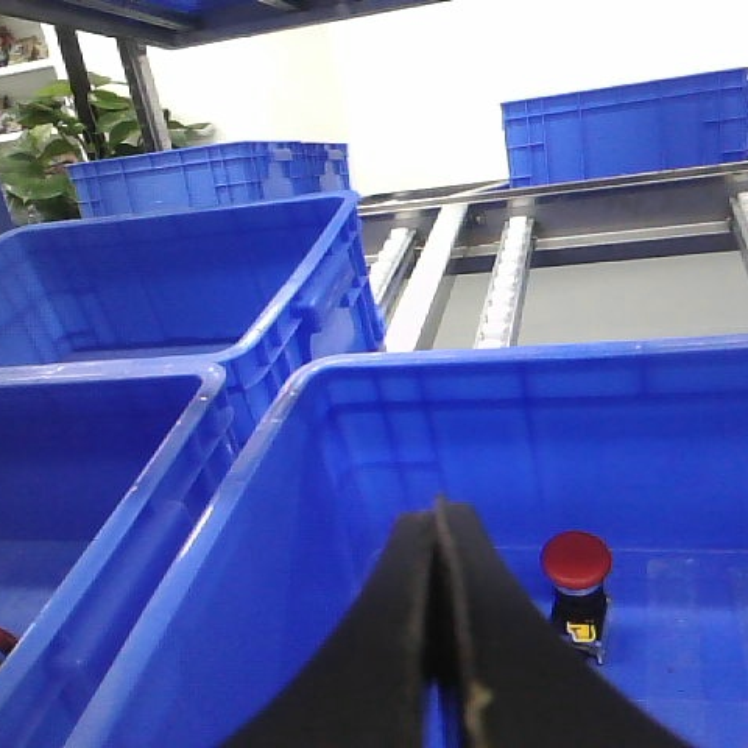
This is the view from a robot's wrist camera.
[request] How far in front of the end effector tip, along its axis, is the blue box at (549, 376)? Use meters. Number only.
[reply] 0.325
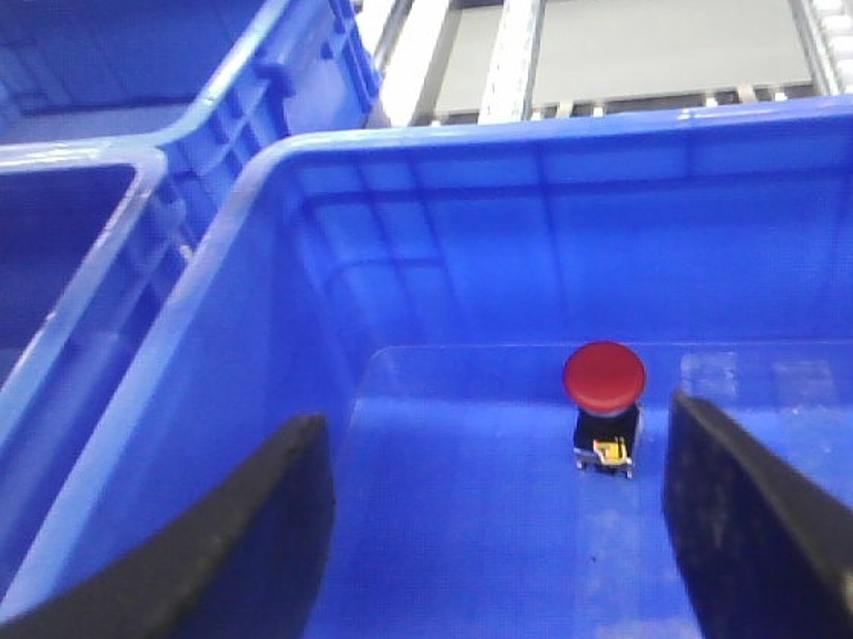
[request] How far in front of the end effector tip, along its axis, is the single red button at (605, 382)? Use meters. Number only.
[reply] 0.211
